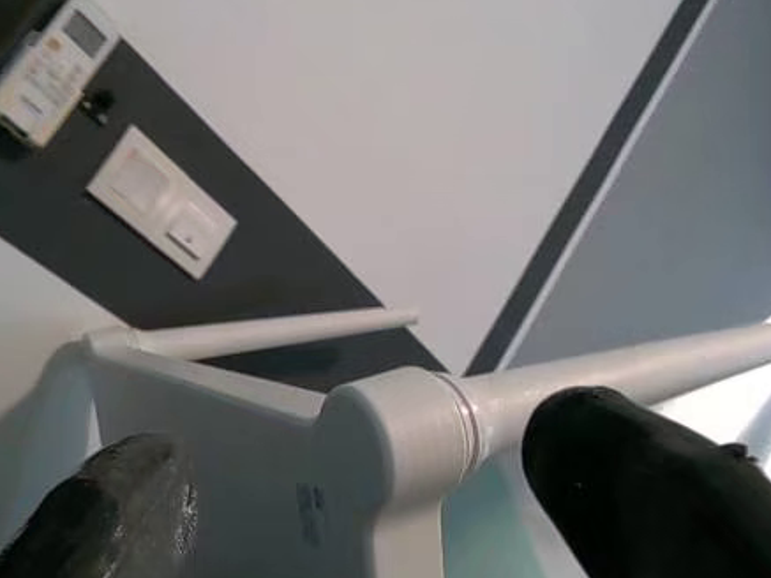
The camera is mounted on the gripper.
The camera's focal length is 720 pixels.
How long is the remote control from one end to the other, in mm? About 124 mm
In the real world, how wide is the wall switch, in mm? About 73 mm
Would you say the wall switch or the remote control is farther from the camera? The wall switch
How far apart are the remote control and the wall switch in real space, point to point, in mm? About 154 mm
